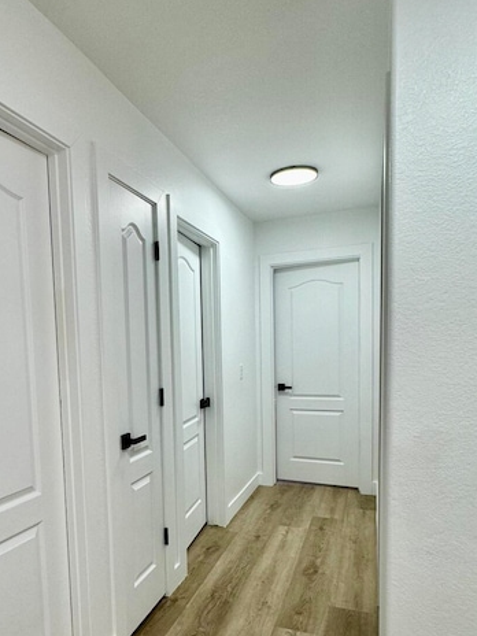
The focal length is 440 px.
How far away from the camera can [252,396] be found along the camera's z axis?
3983 mm

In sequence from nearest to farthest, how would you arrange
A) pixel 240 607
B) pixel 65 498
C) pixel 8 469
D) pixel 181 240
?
pixel 8 469
pixel 65 498
pixel 240 607
pixel 181 240

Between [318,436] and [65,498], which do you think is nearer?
[65,498]

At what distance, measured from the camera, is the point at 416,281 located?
4.69ft

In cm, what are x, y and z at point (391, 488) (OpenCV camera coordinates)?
(46, 54, 139)

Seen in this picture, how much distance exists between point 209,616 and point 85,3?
2.55 meters

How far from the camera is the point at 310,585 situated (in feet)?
7.61

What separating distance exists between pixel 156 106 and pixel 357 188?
1.85 m

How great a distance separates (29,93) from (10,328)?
75 cm

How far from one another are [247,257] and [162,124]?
5.74 feet

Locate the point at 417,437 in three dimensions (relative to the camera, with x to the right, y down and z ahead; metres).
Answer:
(0.52, 0.38, 1.39)

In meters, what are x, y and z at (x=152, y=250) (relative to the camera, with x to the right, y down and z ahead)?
(-0.45, -0.31, 2.26)

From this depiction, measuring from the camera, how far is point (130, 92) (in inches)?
83.1

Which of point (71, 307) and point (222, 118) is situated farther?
point (222, 118)

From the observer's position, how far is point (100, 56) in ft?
6.06

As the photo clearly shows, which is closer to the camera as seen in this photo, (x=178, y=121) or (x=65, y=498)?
(x=65, y=498)

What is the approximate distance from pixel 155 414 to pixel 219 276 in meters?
1.38

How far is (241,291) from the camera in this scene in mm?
3829

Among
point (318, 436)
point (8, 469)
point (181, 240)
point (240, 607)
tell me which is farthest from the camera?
point (318, 436)

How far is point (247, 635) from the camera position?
6.09 ft

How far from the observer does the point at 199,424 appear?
3015mm

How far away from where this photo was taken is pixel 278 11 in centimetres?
176

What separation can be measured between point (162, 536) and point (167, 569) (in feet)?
0.68
